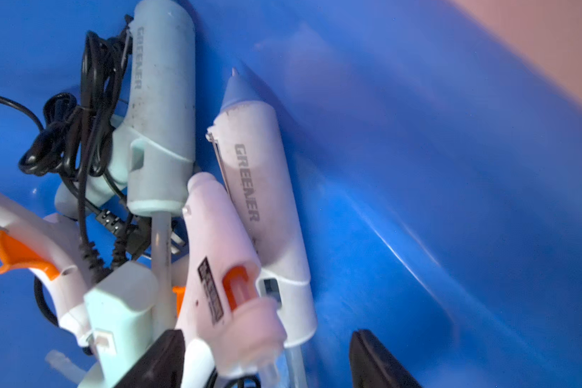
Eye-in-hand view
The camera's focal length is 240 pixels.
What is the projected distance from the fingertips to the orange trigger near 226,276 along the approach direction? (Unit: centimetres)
1.7 cm
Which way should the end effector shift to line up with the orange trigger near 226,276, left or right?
Left
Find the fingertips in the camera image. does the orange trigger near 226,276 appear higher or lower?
Higher
